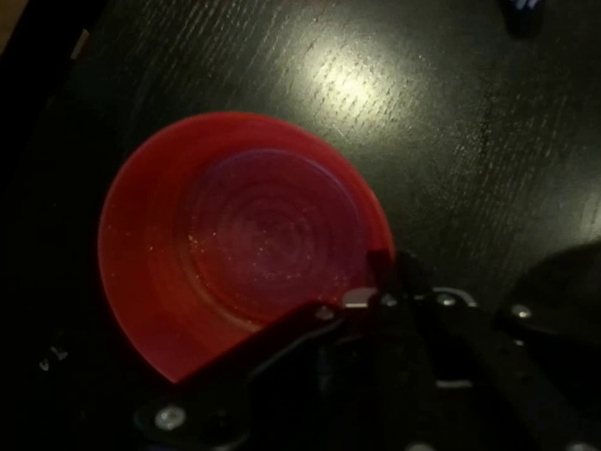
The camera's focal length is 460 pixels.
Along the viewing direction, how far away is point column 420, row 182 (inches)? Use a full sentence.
Point column 420, row 182 is at a depth of 9.9in.
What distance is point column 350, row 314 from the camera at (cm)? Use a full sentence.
Point column 350, row 314 sits 12.8cm from the camera.
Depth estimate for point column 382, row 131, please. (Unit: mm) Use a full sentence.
From the lens, point column 382, row 131 is about 256mm away.
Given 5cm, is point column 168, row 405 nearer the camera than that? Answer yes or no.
no
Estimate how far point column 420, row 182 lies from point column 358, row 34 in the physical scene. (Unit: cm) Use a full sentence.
The segment joining point column 358, row 34 and point column 420, row 182 has a length of 9.3cm.
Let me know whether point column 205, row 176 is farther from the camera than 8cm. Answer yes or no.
yes
